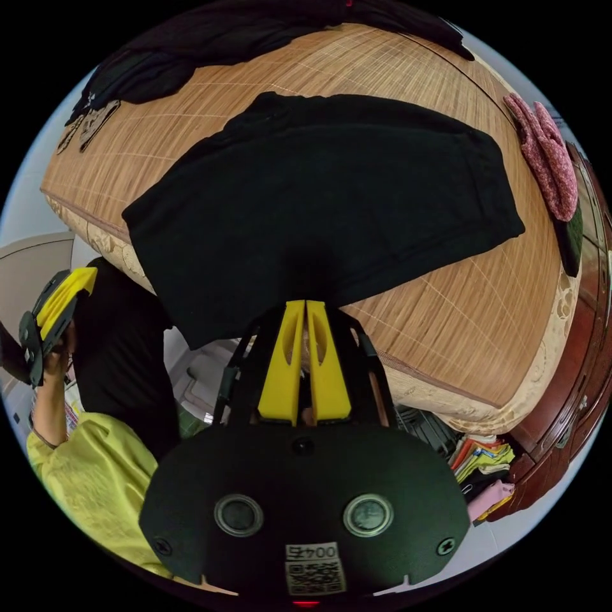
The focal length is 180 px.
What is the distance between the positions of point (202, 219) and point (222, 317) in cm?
14.5

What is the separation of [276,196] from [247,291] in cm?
13.5

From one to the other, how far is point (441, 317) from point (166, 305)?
48.1 cm

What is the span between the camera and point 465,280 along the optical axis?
0.253 meters

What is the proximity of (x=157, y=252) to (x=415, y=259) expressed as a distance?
0.398 meters

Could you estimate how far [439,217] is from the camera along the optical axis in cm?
21.3

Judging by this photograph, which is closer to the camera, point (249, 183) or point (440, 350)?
point (249, 183)

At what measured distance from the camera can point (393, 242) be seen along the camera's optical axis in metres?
0.224

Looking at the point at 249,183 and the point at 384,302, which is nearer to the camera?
the point at 249,183

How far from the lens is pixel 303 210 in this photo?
20.8 centimetres

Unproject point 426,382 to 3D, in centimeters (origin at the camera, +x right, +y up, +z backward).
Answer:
(25.6, -15.5, -31.1)

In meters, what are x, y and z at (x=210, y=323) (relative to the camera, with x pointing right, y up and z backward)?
(-0.151, -0.020, -0.250)

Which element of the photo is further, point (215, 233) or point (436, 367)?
point (436, 367)

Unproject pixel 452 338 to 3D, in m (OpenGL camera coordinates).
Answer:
(0.295, -0.057, -0.285)

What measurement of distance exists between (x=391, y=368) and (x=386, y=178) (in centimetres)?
31.2

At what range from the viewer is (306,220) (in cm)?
21.3

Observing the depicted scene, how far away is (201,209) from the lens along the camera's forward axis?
19.7 centimetres

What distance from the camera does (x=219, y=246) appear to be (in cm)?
21.6

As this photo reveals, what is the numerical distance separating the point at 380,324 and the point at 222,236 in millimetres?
271

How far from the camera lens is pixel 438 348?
0.289 m

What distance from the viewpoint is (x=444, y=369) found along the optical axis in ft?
0.999
